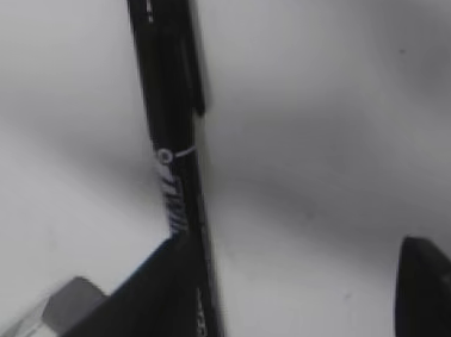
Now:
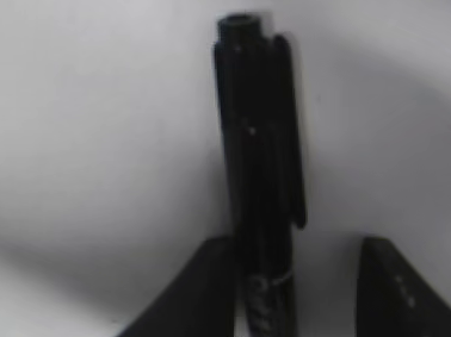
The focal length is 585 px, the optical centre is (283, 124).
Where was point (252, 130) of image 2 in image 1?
[158, 31]
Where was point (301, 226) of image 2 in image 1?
[201, 114]
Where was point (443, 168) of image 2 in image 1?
[310, 72]
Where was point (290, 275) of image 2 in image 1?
[192, 151]
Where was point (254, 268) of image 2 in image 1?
[163, 144]
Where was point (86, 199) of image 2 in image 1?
[35, 90]
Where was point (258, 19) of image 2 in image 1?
out of view
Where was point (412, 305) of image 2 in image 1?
on the gripper
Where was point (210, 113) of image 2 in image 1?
[127, 23]
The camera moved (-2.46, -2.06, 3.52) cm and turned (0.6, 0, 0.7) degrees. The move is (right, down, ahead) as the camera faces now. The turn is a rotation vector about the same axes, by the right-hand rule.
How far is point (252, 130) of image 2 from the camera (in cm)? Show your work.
Match in image 1: (158, 31)
Lens distortion: small
With the camera's turn undone = (158, 31) rotated by (-0.6, 0, -0.7) degrees = (157, 39)
Shift in x = 157 − 252 = -95 px
Pixels from centre = 157 − 283 = -126 px
Depth = (focal length × move right − pixels from centre × move ahead) / shift = (585 × (-2.46) − (-126) × 3.52) / (-95) = (-1439.1 − (-443.52)) / (-95) = -995.58 / (-95) = 10.5 cm
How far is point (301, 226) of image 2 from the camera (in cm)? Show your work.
Match in image 1: (201, 114)
Lens distortion: small
With the camera's turn undone = (201, 114) rotated by (-0.6, 0, -0.7) degrees = (201, 121)
Shift in y = 121 − 226 = -105 px
Pixels from centre = 121 − 124 = -3 px
Depth = (focal length × move down − pixels from centre × move ahead) / shift = (585 × (-2.06) − (-3) × 3.52) / (-105) = (-1205.1 − (-10.56)) / (-105) = -1194.54 / (-105) = 11.4 cm
